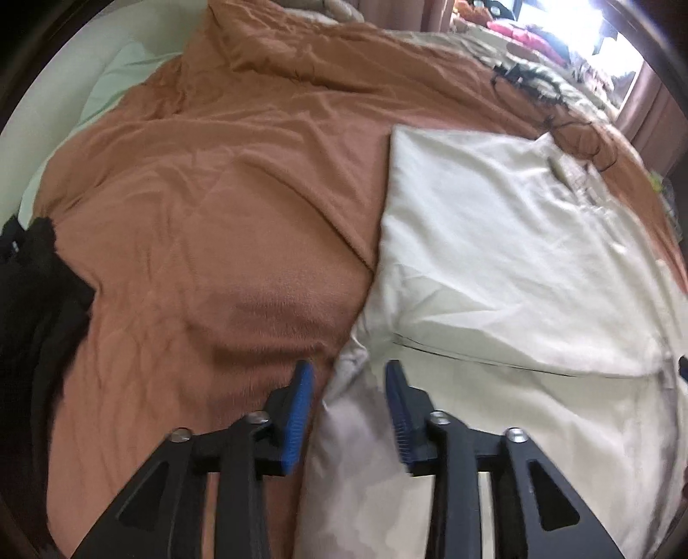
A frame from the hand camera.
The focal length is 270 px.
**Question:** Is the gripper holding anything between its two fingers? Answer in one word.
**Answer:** No

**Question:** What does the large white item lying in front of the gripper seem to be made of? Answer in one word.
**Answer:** Fabric

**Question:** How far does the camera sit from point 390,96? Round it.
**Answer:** About 14 inches

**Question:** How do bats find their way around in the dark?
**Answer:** Many bats make high-pitched calls and listen for the echoes.

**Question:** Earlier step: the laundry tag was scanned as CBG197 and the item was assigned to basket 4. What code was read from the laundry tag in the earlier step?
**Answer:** CBG197

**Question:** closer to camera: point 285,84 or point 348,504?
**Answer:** Point 348,504

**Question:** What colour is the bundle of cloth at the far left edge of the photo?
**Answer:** Black

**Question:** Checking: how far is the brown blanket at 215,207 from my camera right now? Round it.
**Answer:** About 9 inches

